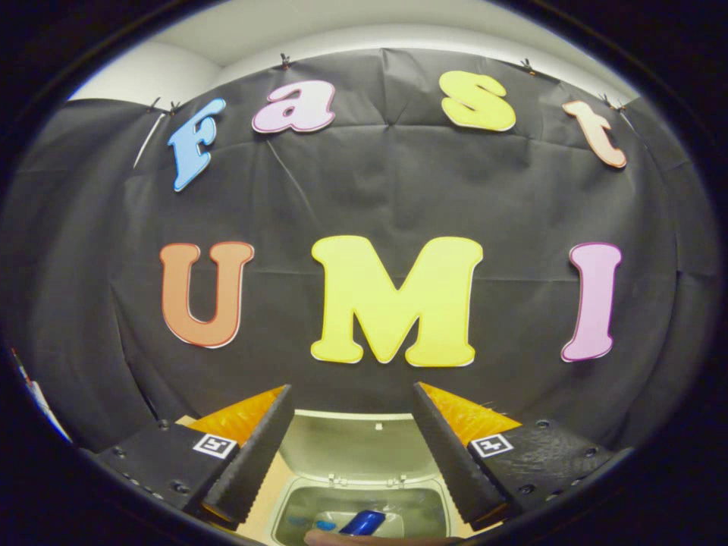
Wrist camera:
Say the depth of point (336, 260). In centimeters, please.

48.8 cm

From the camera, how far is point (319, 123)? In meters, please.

0.476 m

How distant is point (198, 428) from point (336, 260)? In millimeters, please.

436 mm

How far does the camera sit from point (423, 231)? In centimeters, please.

46.3 cm

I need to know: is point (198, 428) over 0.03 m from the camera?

Yes

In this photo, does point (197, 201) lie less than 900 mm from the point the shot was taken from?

Yes

